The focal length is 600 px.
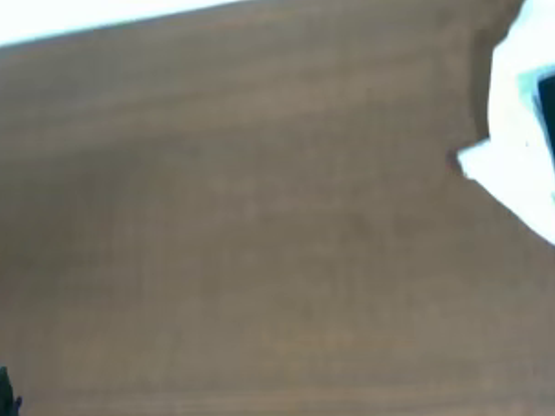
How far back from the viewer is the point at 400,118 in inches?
20.38

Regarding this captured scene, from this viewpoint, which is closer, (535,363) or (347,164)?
(535,363)

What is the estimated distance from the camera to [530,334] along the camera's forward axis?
1.404ft

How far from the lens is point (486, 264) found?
0.453 metres

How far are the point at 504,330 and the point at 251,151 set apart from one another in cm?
25.7

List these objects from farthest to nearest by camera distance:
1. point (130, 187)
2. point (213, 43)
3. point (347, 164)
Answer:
point (213, 43) > point (130, 187) > point (347, 164)

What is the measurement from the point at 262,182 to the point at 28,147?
246 millimetres

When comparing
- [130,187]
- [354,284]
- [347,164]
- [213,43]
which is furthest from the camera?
[213,43]

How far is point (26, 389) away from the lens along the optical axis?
1.619ft

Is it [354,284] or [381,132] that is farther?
[381,132]

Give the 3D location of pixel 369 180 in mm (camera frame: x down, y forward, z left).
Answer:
(-24, 501, -78)

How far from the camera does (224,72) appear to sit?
577 millimetres

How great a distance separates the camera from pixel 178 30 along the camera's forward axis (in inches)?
24.04

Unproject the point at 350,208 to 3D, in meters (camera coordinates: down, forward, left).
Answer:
(0.000, 0.495, -0.061)

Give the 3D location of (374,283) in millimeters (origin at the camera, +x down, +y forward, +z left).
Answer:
(58, 466, -76)

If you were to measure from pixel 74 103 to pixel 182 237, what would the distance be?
0.199m

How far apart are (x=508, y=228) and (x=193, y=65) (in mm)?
334

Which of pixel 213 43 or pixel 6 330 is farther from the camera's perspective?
pixel 213 43

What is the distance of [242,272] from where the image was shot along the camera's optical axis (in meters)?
0.493

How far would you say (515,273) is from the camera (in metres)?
0.446

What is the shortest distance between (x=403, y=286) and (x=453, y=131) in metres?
0.143

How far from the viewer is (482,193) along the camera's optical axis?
0.475 meters

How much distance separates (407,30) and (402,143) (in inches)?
4.83
